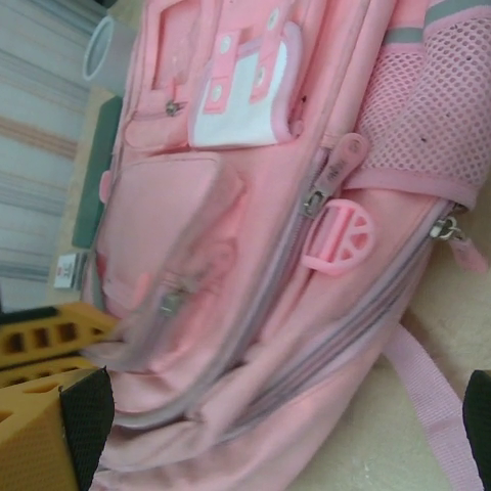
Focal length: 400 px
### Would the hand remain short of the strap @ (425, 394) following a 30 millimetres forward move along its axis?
yes

